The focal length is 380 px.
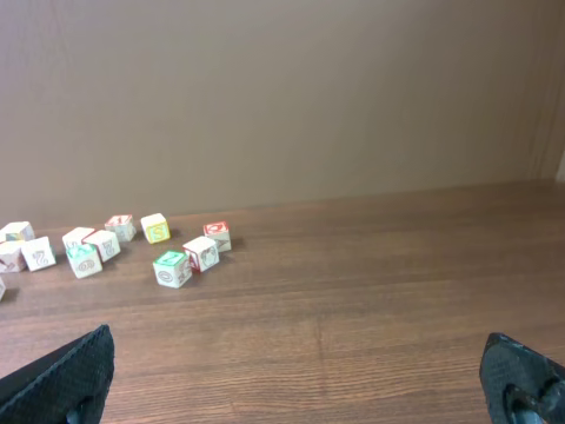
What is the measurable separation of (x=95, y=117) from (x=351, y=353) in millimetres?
477

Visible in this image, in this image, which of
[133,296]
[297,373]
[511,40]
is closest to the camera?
[297,373]

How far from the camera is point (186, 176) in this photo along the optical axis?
1.989 feet

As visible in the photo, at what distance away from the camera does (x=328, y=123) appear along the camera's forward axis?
1.918 ft

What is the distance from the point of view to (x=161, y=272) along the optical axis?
442 millimetres

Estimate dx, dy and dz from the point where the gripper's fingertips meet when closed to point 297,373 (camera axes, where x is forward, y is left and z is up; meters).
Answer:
(0.223, -0.009, -0.100)

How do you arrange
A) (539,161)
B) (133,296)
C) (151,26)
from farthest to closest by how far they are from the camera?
(539,161), (151,26), (133,296)

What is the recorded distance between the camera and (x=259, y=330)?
369 millimetres

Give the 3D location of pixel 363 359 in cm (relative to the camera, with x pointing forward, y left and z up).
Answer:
(32.4, -7.0, -12.7)

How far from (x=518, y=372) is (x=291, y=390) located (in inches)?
10.01

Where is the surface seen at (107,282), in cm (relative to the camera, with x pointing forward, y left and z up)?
(46.6, 20.9, -8.4)

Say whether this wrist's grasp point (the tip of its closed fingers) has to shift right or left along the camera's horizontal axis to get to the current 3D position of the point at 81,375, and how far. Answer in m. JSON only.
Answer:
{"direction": "left", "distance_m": 0.047}

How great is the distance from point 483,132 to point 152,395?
594 mm

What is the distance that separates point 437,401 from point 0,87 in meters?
0.643

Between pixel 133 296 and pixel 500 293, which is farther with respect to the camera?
pixel 133 296

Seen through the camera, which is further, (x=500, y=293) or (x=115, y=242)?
(x=115, y=242)

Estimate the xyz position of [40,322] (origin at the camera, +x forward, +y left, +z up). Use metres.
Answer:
(0.408, 0.253, -0.115)

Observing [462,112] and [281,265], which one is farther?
[462,112]

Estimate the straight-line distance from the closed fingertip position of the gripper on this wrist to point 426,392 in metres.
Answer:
0.247

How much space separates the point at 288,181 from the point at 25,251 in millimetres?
373

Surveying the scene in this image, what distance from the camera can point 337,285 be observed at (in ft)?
1.386

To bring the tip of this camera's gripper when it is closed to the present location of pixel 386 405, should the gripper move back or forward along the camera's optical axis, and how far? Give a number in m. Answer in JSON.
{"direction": "forward", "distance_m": 0.188}

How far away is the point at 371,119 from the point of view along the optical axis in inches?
23.12

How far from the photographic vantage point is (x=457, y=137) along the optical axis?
60.8 cm

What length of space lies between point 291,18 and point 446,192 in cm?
36.7

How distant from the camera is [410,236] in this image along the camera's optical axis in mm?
507

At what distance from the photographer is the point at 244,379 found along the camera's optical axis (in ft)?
1.042
